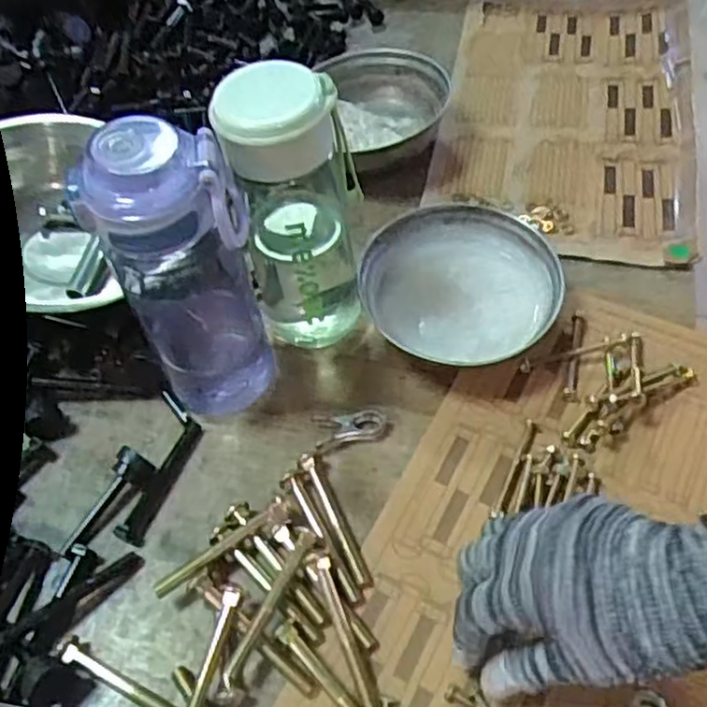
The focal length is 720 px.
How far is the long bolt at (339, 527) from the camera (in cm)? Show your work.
Opposite edges: (307, 454), (370, 586)
Actual size ≈ 9.4 cm
Size in the image = √((370 − 307)² + (586 − 454)²) = 146 px
Depth = focal length × actual size / size in the image = 720 × 9.4 / 146 = 46.4 cm
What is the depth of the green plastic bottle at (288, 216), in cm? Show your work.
Opposite edges: (259, 61), (337, 343)
Actual size ≈ 19.5 cm
Size in the image = √((337 − 259)² + (343 − 61)²) = 293 px
Depth = focal length × actual size / size in the image = 720 × 19.5 / 293 = 47.9 cm
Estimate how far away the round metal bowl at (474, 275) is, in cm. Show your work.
Opposite edges: (358, 285), (566, 285)
Actual size ≈ 15.3 cm
Size in the image = 566 − 358 = 208 px
Depth = focal length × actual size / size in the image = 720 × 15.3 / 208 = 53.0 cm
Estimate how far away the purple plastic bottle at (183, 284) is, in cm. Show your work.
Opposite edges: (110, 121), (263, 394)
Actual size ≈ 19.8 cm
Size in the image = √((263 − 110)² + (394 − 121)²) = 313 px
Depth = focal length × actual size / size in the image = 720 × 19.8 / 313 = 45.5 cm
